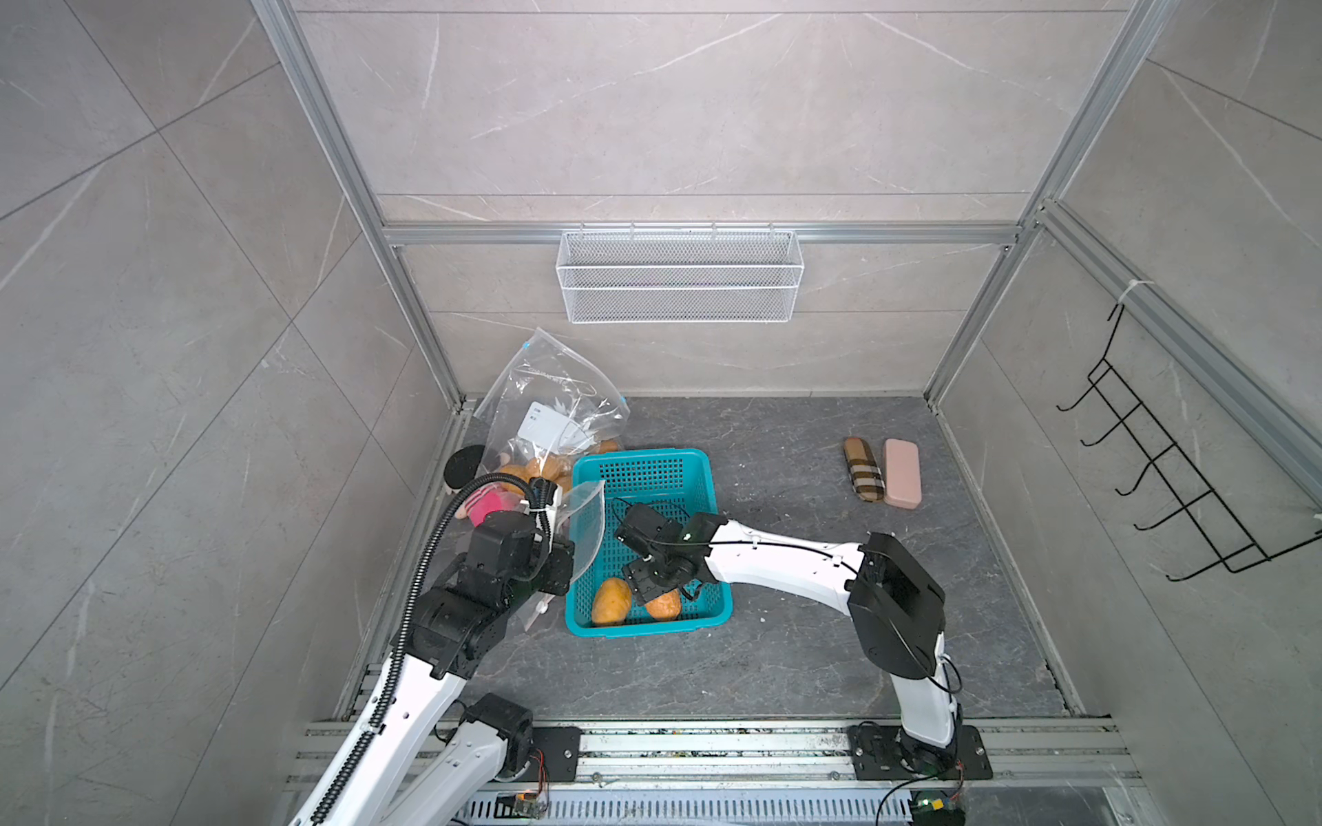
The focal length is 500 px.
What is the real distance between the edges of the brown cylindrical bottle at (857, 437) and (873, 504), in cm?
16.1
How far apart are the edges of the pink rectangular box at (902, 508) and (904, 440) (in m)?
0.171
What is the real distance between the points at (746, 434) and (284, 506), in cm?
86.1
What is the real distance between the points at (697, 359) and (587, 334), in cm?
25.9
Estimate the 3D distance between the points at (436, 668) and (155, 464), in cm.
40.5
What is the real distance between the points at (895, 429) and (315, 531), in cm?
117.0
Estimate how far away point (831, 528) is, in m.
1.007
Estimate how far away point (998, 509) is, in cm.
106.8
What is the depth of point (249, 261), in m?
0.663
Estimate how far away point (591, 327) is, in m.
1.118
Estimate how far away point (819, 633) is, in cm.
87.5
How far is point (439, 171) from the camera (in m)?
0.865
